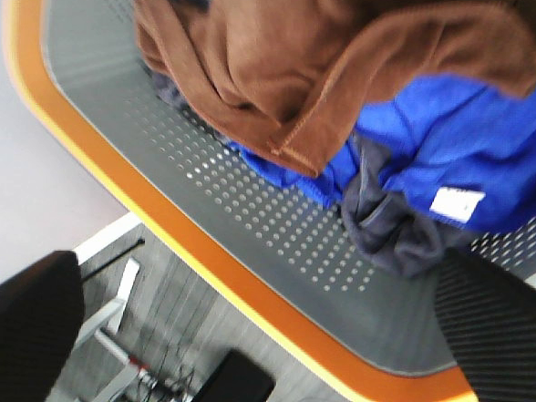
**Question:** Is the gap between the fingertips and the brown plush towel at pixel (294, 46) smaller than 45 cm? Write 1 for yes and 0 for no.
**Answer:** 1

